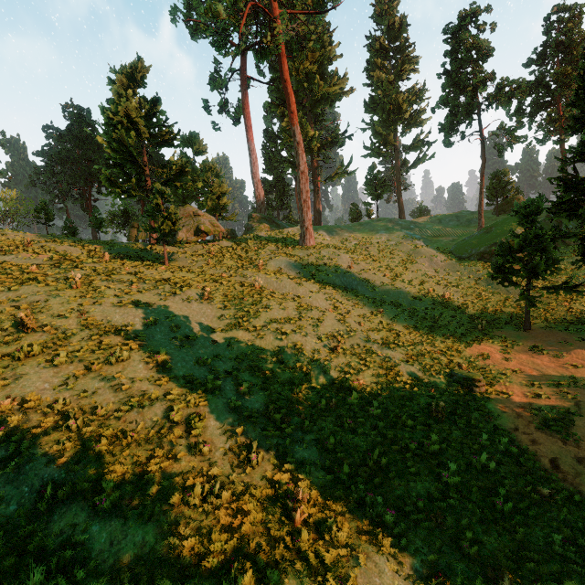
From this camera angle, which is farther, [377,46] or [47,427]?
[377,46]

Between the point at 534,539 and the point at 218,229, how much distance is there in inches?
1230

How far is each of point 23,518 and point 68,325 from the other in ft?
24.4

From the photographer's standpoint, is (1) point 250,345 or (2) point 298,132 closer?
(1) point 250,345

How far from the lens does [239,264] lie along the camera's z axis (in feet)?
79.7

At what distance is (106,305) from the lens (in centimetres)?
1346

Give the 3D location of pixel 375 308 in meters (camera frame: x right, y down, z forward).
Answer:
(6.15, 1.19, 21.75)

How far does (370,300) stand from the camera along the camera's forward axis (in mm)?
22406

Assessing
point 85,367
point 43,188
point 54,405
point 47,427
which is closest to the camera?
point 47,427

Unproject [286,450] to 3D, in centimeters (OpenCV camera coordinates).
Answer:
(-18, 473, 877)

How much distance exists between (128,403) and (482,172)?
4181 centimetres

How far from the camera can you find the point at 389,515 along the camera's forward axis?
23.2 feet

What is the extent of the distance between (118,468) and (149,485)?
0.90 m

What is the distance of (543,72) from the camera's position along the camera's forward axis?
3528 cm

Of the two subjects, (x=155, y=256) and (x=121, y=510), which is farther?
(x=155, y=256)

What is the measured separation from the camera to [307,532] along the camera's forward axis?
20.4 feet

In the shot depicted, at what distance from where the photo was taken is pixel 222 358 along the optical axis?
1330cm

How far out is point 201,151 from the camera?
47.9 m

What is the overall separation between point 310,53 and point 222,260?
4290 centimetres

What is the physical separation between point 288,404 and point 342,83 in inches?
2257

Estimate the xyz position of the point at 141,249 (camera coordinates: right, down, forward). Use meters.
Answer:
(-13.52, -3.88, 26.14)

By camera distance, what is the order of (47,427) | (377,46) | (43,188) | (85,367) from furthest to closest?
(43,188) > (377,46) > (85,367) > (47,427)

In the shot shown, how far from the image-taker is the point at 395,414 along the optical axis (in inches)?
456
